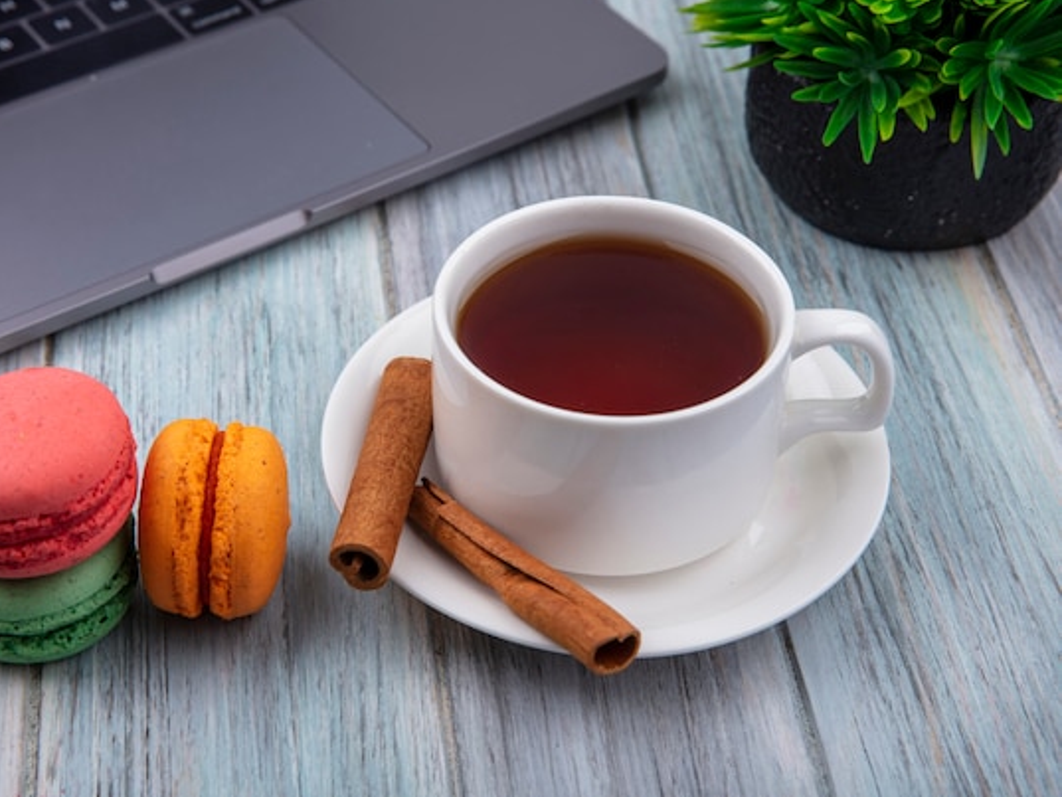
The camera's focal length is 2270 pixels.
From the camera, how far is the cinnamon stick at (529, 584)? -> Around 533 mm
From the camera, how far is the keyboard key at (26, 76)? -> Around 707 mm
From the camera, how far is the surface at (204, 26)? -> Around 726 mm
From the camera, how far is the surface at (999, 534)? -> Around 591 mm
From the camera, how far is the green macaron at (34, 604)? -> Around 530 mm
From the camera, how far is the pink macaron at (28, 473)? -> Around 506 mm
